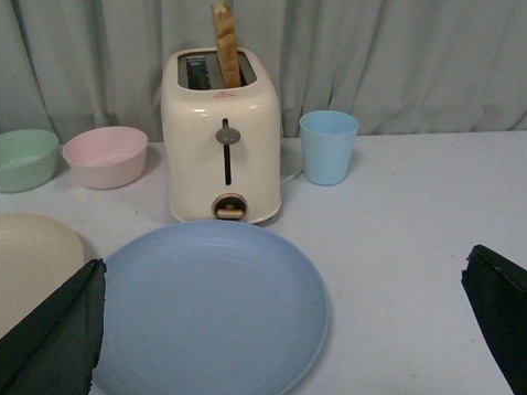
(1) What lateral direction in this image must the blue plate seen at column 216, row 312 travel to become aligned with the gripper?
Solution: Right.
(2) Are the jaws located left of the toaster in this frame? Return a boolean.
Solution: False
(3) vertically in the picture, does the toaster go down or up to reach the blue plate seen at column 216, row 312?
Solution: Down.
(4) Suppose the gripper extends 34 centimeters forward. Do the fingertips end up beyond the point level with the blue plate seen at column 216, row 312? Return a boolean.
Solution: True
